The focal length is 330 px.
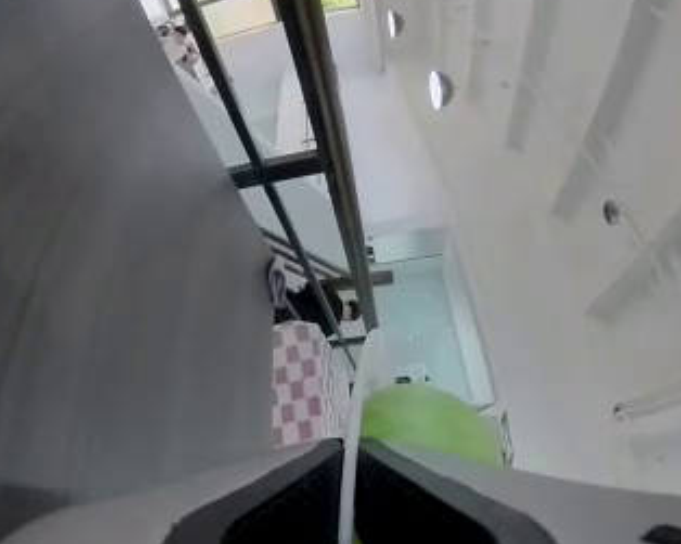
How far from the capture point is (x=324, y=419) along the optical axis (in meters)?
1.077

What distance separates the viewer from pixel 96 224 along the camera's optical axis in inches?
11.93

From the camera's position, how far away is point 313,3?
1.568 feet

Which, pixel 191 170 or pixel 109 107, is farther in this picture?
pixel 191 170

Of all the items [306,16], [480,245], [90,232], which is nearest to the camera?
[90,232]

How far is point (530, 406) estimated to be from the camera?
2864 mm

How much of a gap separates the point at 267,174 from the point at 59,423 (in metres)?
0.681

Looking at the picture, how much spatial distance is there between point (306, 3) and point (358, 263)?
82.9 cm

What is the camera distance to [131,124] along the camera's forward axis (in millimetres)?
371

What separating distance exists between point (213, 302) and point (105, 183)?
0.282 metres

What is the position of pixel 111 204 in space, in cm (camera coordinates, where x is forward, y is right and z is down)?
(32.8, -25.9, -7.7)

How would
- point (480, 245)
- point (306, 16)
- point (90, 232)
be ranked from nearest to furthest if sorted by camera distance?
point (90, 232) < point (306, 16) < point (480, 245)

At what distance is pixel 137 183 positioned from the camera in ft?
1.250

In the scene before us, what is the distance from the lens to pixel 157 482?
312 millimetres

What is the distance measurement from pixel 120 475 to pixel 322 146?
71.1 cm

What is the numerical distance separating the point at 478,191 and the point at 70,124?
3.986m

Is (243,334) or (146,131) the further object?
(243,334)

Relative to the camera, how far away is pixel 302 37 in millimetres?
524

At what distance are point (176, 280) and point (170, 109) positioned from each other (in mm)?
281

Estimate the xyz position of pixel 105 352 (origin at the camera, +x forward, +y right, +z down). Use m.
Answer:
(0.288, -0.238, 0.080)

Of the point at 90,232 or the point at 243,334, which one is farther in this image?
the point at 243,334

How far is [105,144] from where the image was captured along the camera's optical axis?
0.320 meters

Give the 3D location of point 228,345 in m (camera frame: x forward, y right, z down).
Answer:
(0.579, -0.205, 0.135)
